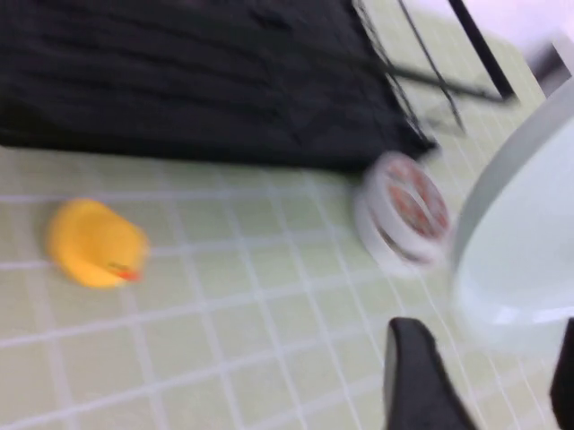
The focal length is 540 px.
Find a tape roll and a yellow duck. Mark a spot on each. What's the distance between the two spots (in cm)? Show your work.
Tape roll: pixel (404, 208), depth ≈ 51.0 cm
Yellow duck: pixel (95, 244), depth ≈ 29.8 cm
Offset across the image ≈ 21.8 cm
Depth offset = 51.0 - 29.8 = 21.2 cm
Distance = √(offset across the image² + depth offset²) = √(21.8² + 21.2²) = 30.4 cm
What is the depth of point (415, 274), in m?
0.507
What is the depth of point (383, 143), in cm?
54.0
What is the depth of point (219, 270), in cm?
37.5
